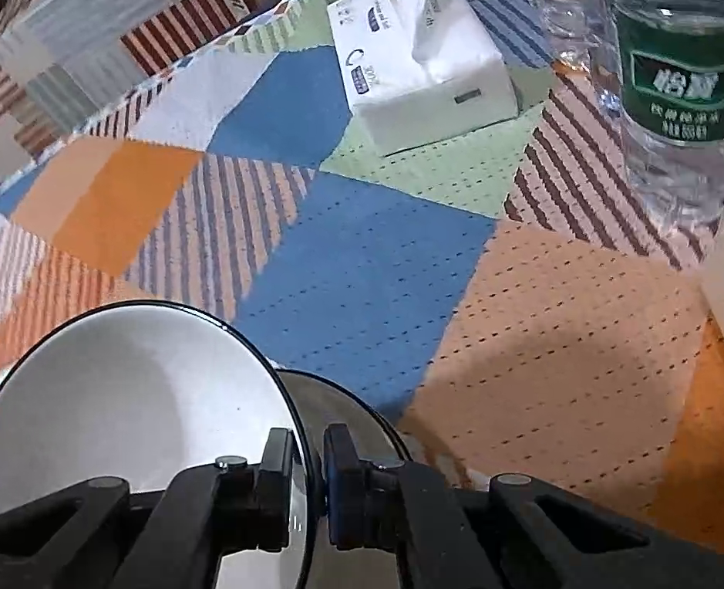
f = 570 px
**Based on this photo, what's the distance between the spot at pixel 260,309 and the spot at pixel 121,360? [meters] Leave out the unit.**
0.172

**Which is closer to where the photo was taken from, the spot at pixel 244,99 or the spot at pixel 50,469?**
spot at pixel 50,469

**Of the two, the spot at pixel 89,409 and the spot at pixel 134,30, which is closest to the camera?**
spot at pixel 89,409

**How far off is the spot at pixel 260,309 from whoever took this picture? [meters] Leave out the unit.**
0.326

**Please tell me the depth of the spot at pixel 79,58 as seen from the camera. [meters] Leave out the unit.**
1.130

